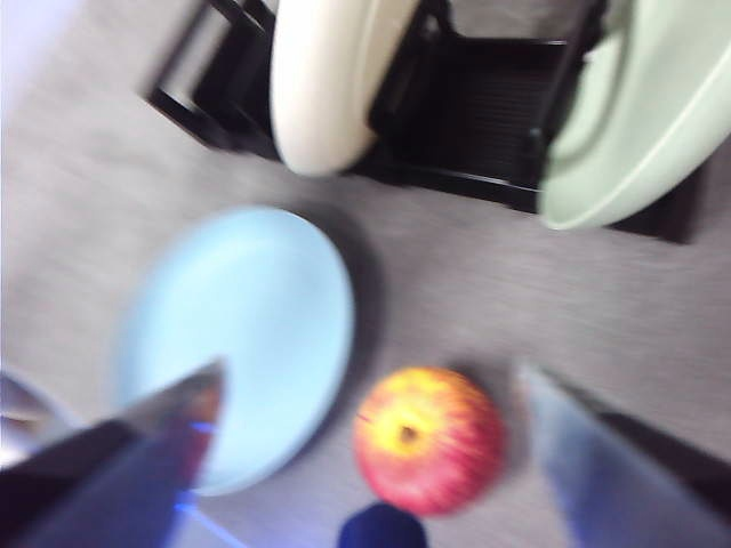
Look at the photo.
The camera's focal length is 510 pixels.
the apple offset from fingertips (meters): right by 0.025, then down by 0.086, then forward by 0.078
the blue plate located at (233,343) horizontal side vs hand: left
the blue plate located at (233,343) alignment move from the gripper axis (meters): left by 0.103, then down by 0.113
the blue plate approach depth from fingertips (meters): 0.219
